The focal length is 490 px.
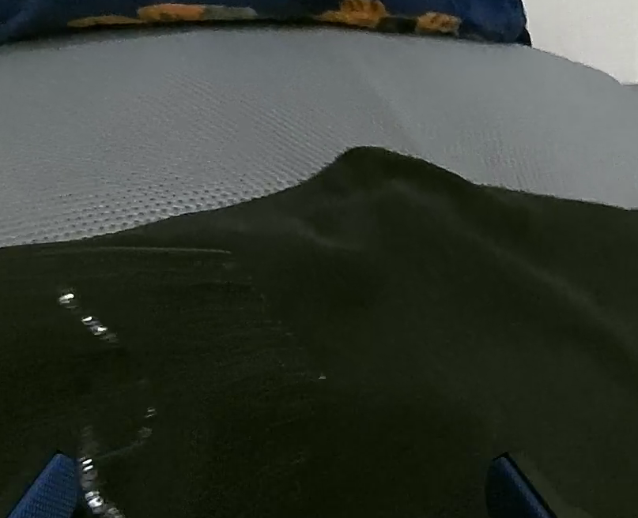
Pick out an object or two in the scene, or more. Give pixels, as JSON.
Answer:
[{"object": "grey mesh mattress", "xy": [151, 148]}]

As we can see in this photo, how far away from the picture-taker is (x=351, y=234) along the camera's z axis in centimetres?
21.9

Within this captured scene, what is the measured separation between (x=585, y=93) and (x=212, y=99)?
1.534ft

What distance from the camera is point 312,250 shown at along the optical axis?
20.9 cm

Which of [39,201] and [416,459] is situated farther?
[39,201]

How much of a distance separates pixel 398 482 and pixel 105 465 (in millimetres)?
96

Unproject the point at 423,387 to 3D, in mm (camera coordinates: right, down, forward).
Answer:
(39, 46, 173)

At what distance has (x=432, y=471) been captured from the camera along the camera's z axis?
0.15 meters

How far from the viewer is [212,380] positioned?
0.16 meters

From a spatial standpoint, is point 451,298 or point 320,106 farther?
point 320,106

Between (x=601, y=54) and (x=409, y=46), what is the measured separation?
1.560 feet

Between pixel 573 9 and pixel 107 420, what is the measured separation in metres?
0.82

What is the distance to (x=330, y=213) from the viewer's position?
22.9 centimetres

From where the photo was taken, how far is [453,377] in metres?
0.17

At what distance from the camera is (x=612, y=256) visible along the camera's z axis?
0.720ft

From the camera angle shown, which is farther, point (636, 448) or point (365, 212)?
point (365, 212)

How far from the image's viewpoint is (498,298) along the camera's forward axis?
0.642 ft

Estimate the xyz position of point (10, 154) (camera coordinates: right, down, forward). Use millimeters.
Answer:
(-193, -72, 261)
